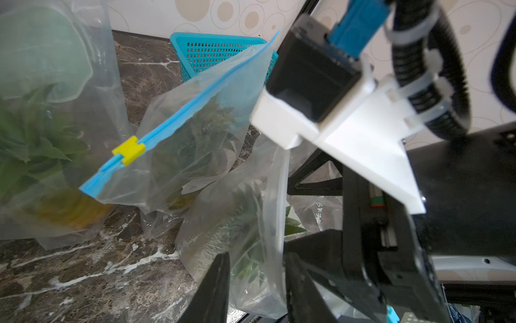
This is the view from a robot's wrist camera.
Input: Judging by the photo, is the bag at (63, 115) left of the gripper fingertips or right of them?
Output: Left.
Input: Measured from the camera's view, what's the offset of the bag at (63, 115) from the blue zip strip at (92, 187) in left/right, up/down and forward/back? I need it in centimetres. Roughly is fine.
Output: Left 11 centimeters; up 6 centimeters; forward 9 centimeters.
